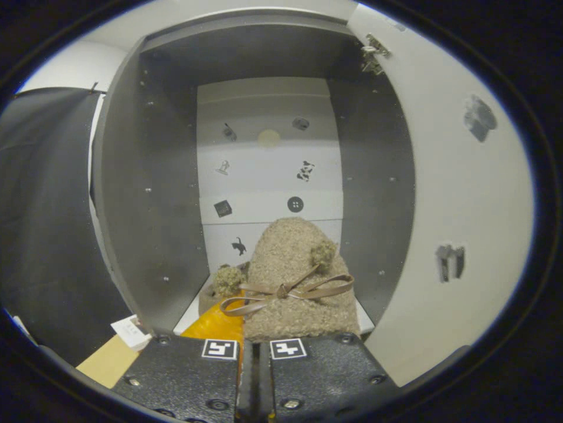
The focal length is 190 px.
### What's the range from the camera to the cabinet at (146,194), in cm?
22.5 centimetres

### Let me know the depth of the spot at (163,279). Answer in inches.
9.6 inches

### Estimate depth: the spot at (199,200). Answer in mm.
439 millimetres

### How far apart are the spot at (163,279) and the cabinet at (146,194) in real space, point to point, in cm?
16.2 centimetres

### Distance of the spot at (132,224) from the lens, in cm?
19.1 centimetres

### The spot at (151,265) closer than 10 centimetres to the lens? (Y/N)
N

